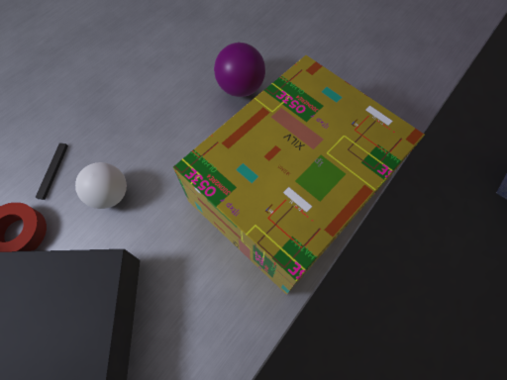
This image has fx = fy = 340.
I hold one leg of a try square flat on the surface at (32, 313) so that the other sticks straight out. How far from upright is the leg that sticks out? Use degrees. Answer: 0°.
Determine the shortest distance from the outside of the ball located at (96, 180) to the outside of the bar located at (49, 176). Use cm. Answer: 5.1 cm.
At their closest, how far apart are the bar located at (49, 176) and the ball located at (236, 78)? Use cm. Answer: 20.5 cm.
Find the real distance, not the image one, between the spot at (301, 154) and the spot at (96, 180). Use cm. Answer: 21.3 cm.
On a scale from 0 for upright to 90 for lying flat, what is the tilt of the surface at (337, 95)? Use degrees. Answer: 90°.
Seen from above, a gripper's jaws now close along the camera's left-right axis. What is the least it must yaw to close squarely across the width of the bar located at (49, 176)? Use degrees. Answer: 8°.
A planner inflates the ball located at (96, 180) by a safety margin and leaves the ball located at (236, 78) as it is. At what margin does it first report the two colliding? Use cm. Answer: 16.3 cm.
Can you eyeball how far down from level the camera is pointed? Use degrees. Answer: 66°.
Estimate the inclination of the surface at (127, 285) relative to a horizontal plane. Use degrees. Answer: 90°.
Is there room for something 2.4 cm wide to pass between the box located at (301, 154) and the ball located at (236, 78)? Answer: Yes.
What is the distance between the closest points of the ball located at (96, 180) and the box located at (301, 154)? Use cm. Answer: 6.8 cm.
